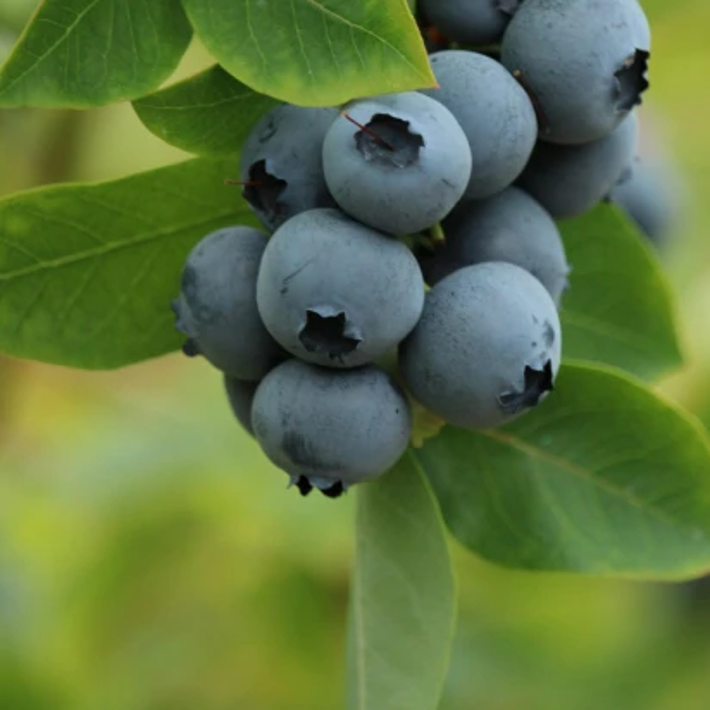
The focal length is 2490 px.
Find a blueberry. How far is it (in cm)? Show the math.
Location: (483, 347)
Endpoints: (438, 416), (531, 276)
Apparent size = √((531 - 438)² + (416 - 276)²) = 168 px
Actual size ≈ 1.5 cm
Distance from the camera = focal length · actual size / apparent size = 2490 · 1.5 / 168 = 22.2 cm
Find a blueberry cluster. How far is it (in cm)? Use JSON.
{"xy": [433, 188], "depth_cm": 22.2}
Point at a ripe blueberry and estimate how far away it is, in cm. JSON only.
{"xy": [579, 56], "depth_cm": 23.2}
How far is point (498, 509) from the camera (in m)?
0.254
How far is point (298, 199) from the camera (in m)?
0.229
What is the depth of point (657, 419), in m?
0.249
